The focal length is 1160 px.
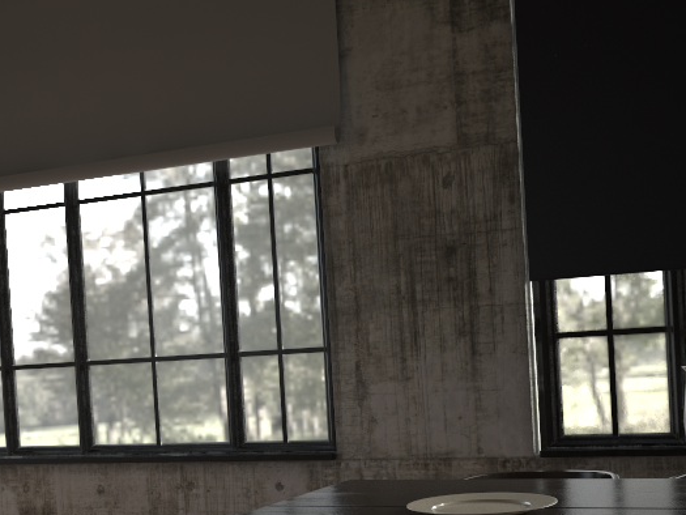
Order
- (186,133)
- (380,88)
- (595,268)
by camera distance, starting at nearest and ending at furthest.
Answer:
(595,268), (380,88), (186,133)

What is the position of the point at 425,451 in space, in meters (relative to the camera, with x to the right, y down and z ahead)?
(0.45, 1.07, 6.33)

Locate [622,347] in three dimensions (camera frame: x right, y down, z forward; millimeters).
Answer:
(1442, 466, 6040)

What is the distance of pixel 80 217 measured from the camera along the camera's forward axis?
7.44 m

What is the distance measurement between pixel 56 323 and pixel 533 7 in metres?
3.56

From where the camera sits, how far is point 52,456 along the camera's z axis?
24.2ft

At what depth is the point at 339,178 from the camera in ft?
21.7

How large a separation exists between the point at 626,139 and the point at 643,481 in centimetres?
207

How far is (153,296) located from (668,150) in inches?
125

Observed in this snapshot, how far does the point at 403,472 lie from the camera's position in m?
6.38

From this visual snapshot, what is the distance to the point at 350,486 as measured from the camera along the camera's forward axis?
16.1ft

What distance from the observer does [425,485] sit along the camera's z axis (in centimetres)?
483

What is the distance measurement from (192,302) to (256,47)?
1.56 meters

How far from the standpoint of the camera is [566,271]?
6.09 m

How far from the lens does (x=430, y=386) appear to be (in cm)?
634

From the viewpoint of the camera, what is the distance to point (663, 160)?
19.5 feet

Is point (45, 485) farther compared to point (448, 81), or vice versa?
point (45, 485)

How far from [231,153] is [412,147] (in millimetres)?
1054

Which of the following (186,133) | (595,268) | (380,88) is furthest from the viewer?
(186,133)

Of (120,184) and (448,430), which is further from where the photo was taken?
(120,184)

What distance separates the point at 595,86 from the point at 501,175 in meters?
0.64

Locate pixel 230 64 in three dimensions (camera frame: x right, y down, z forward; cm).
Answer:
(-66, -112, 689)

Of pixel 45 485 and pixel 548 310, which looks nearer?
pixel 548 310
